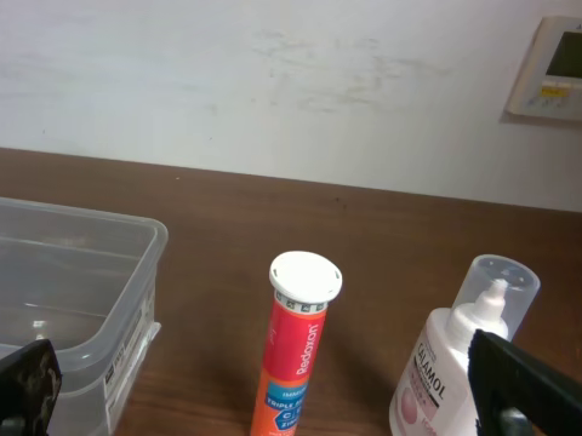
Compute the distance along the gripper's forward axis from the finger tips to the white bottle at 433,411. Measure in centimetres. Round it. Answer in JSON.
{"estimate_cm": 8}
